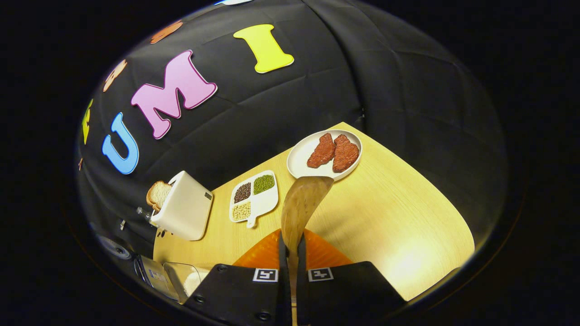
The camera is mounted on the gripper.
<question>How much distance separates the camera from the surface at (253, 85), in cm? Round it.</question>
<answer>Approx. 47 centimeters.</answer>
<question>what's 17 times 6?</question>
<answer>17 times 6 is 102.</answer>
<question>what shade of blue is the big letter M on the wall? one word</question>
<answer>Pink.</answer>
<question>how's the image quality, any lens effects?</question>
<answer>Fisheye distortion with dark, vignetted corners.</answer>
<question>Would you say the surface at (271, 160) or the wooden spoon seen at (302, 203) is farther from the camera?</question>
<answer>The surface at (271, 160).</answer>
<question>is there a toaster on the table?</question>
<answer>Yes, there's a white toaster on the left side of the table.</answer>
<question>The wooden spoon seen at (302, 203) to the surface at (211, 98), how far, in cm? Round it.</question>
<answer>Approx. 56 centimeters.</answer>
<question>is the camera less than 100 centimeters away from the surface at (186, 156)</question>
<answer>Yes.</answer>
